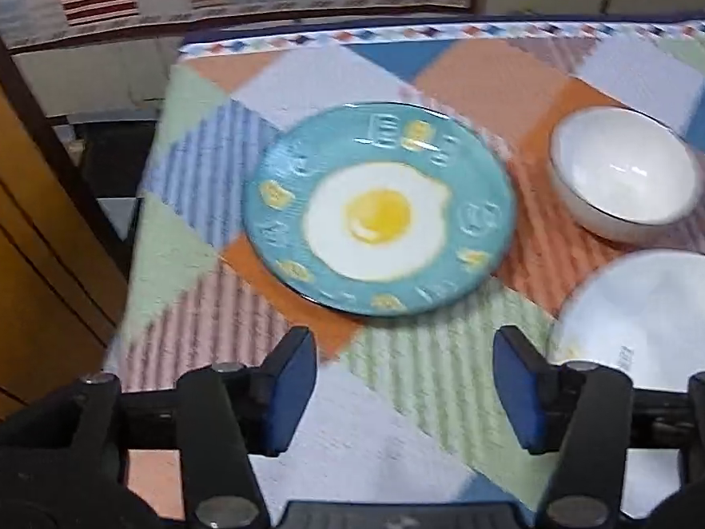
the egg plate @ (380, 209) measured width	0.199m
the egg plate @ (380, 209) depth estimate	0.460m
